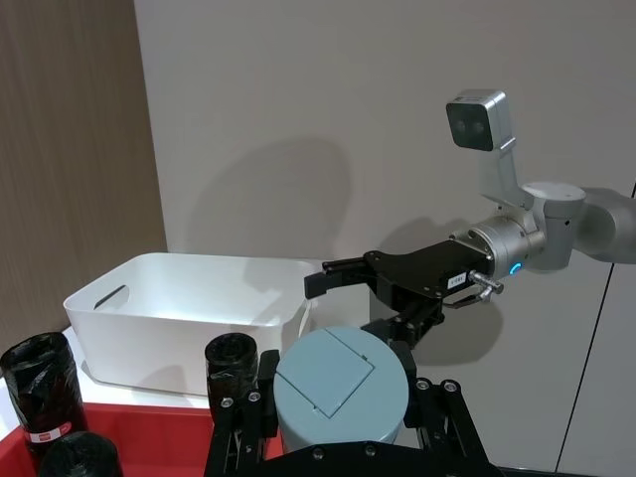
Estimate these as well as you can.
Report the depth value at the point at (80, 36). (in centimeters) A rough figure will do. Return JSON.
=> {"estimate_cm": 65}
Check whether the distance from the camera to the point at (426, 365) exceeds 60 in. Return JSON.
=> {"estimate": false}
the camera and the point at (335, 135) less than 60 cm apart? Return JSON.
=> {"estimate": false}
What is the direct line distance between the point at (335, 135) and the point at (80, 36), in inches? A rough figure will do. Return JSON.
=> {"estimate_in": 19}
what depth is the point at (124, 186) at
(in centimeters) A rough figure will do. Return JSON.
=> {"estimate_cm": 78}
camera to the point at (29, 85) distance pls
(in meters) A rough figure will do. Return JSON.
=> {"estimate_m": 0.55}
